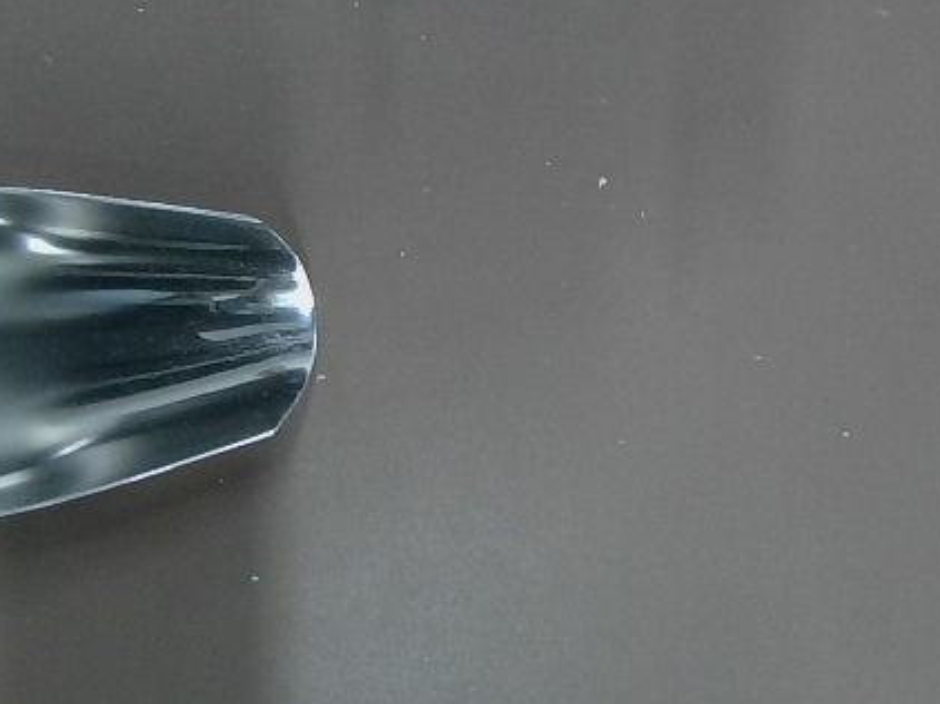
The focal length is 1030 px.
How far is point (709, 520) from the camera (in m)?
0.353
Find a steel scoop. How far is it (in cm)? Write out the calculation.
Position in the image: (3, 348)
Endpoints: (47, 192), (47, 504)
Size in pixels = 504 − 192 = 312 px
Actual size ≈ 9.4 cm
Depth = focal length × actual size / size in pixels = 1030 × 9.4 / 312 = 31.0 cm
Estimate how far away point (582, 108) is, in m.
0.343
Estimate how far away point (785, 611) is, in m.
0.356
